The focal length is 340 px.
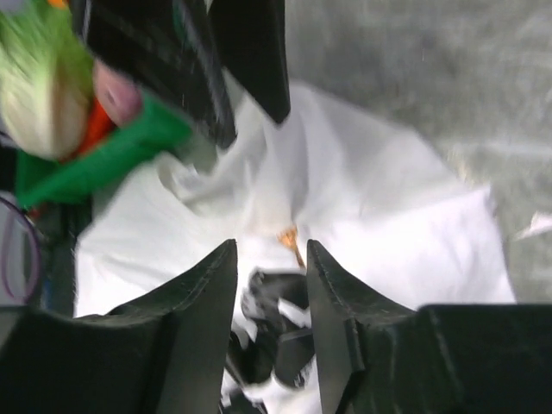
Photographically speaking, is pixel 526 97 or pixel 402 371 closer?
pixel 402 371

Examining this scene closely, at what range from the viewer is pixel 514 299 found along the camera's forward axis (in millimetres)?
186

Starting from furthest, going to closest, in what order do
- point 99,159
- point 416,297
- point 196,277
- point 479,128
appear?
point 99,159 > point 479,128 > point 416,297 > point 196,277

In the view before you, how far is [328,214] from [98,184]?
0.296 metres

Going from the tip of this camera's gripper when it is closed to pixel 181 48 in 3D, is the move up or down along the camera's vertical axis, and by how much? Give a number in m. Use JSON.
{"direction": "up", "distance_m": 0.086}

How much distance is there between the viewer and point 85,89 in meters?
0.392

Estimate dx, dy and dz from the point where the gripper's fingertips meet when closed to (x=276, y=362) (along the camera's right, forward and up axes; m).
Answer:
(0.002, 0.047, -0.073)

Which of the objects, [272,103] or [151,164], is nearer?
[272,103]

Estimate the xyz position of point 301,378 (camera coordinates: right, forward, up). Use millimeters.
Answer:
(11, 194, -99)

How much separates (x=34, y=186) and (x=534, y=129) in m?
0.499

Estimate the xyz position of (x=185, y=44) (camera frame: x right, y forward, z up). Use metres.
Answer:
(-0.041, 0.143, 0.068)

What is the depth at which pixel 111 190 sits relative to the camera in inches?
15.90

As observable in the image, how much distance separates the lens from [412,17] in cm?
24.5

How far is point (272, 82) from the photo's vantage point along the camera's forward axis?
0.193 m

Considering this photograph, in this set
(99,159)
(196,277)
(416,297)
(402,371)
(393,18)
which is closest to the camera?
(402,371)

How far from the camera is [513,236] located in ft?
0.627

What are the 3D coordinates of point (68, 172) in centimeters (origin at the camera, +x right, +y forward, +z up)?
(-22.0, 34.6, 3.3)

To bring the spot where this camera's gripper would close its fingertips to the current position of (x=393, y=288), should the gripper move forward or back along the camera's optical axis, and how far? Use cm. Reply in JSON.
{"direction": "forward", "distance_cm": 4.3}

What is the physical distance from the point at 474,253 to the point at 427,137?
8.2cm

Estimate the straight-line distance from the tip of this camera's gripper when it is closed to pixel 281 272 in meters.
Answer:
0.065

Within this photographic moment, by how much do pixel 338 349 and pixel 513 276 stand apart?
0.175 metres

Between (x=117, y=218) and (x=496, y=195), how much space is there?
0.352 meters

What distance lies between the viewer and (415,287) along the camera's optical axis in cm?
18.8

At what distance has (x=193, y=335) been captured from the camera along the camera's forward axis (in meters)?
0.079

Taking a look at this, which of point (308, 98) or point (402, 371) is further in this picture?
point (308, 98)

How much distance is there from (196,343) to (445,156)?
196 mm

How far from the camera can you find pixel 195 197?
0.315 m
